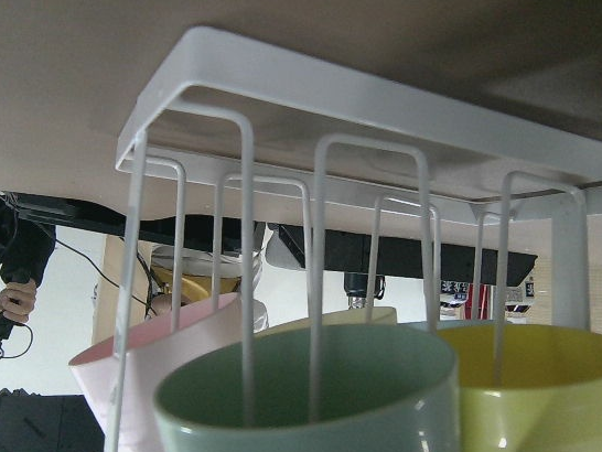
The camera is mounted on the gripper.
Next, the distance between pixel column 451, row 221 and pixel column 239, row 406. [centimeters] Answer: ~20.6 centimeters
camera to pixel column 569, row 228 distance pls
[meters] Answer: 0.275 meters or so.
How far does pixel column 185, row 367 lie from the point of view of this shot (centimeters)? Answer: Somewhere near 15.7 centimeters.
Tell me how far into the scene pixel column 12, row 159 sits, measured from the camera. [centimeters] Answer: It's roughly 30.4 centimeters from the lens.
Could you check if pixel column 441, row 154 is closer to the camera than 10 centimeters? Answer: No
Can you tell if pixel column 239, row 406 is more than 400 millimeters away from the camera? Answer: No
